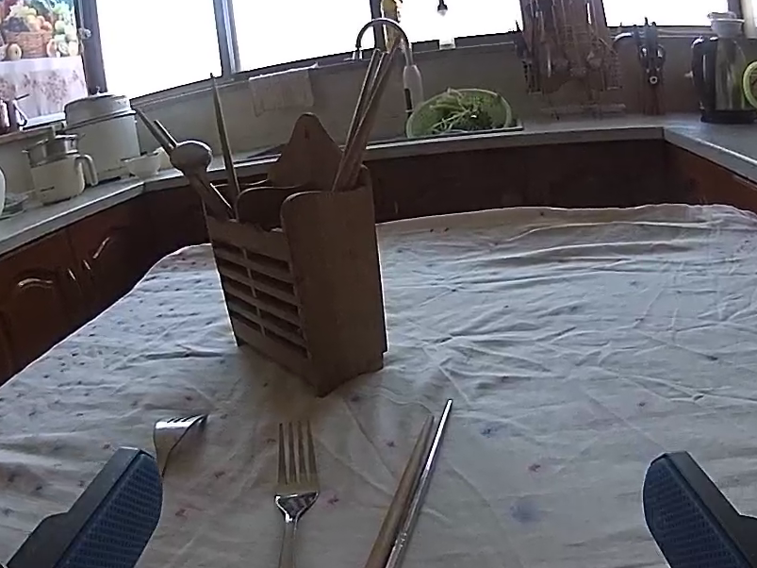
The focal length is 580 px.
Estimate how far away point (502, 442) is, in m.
0.314
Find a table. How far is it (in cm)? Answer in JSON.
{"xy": [717, 355], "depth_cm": 35.9}
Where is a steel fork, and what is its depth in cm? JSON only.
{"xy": [164, 436], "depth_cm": 34.2}
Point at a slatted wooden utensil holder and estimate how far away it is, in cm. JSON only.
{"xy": [307, 284], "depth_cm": 37.2}
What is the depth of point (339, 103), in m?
1.924
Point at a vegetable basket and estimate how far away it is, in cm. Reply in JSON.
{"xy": [463, 114], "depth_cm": 159.4}
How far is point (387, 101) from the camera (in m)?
1.859
